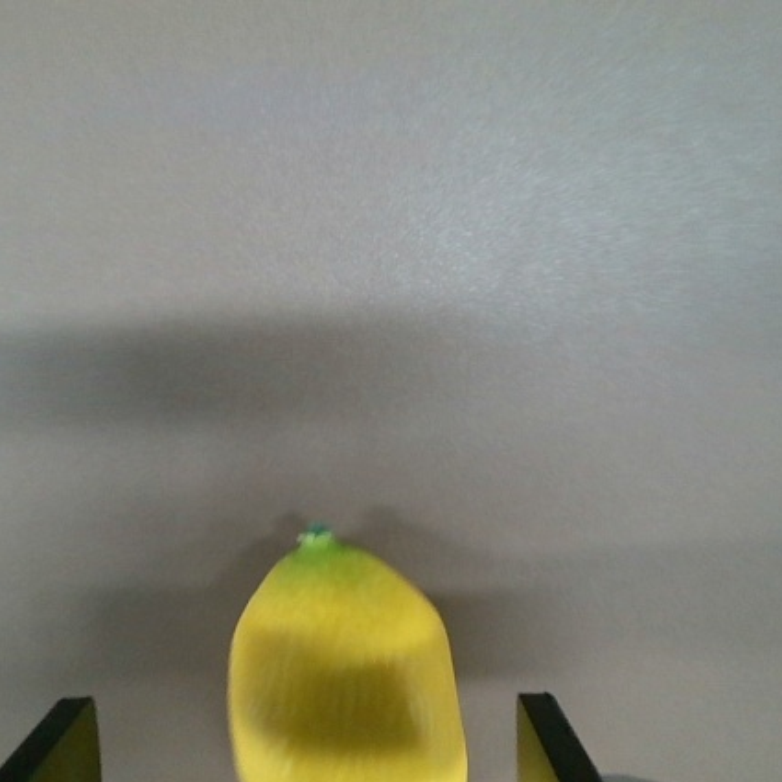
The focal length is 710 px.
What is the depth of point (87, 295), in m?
0.203
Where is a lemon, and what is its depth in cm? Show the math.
Pixel: (345, 716)
Opposite edges: (228, 721), (455, 686)
Size in pixels = √((455 - 228)² + (721 - 686)²) = 230 px
Real size ≈ 5.7 cm
Depth = focal length · real size / size in pixels = 710 · 5.7 / 230 = 17.6 cm
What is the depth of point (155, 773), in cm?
23.4
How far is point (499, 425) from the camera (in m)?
0.206
